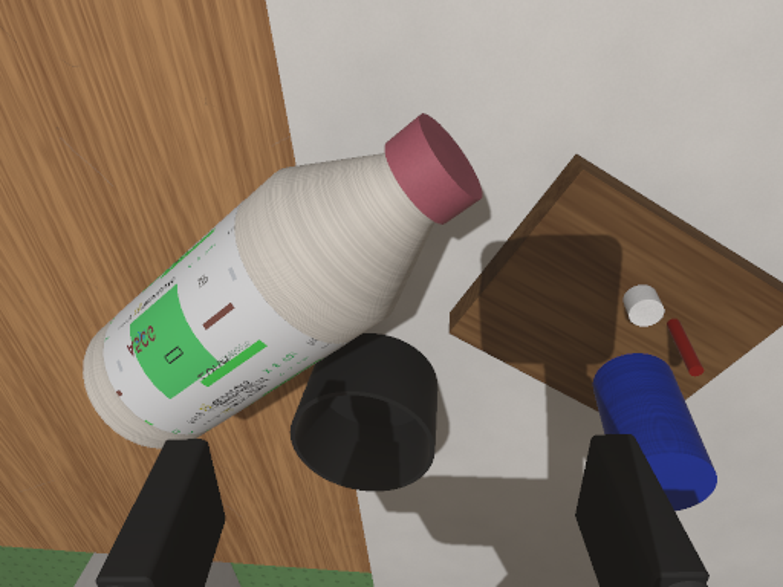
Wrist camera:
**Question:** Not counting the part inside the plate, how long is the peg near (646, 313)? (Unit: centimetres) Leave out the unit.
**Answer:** 0.9

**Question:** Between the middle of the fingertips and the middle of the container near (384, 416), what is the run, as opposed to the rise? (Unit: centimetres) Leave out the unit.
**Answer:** 7.8

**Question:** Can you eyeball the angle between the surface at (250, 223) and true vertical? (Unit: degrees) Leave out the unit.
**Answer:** 31

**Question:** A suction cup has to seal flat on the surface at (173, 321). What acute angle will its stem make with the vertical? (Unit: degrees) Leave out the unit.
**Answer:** 38

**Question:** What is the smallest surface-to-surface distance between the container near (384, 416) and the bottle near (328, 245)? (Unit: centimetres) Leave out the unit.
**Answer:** 1.2

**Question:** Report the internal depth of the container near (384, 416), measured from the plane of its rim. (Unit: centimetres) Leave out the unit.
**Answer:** 3.4

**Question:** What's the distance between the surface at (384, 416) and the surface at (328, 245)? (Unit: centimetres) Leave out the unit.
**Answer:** 13.1

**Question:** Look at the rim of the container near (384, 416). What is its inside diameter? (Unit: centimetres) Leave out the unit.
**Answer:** 5.6

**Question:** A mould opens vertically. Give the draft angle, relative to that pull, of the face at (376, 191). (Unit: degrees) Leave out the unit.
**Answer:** 47

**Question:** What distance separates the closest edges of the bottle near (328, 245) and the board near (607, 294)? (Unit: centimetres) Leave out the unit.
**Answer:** 2.8

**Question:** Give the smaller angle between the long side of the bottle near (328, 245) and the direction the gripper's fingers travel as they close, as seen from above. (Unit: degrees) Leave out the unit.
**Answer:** 40

